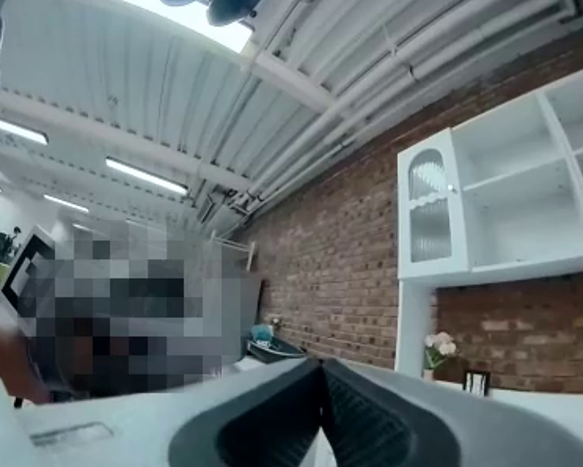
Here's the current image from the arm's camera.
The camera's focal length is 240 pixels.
camera to the surface at (377, 255) distance pls
A rough figure will do. Answer in a sentence.
Answer:
Its depth is about 1.5 m.
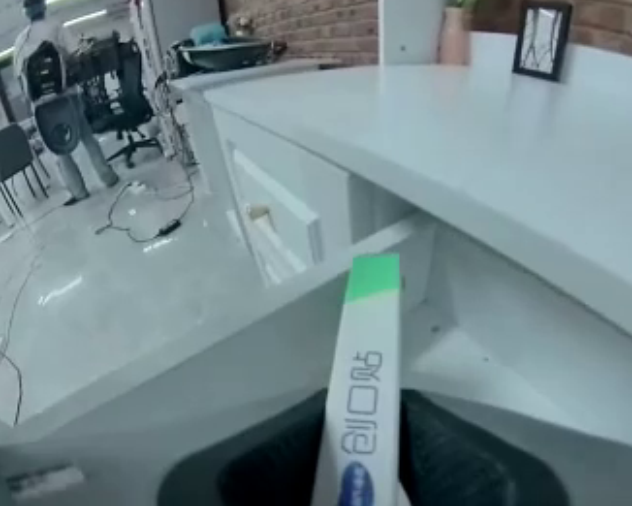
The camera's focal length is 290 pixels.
camera to the surface at (144, 28) distance pls
A rough figure will do. Answer in a sentence.
Answer:
Its depth is about 1.9 m.
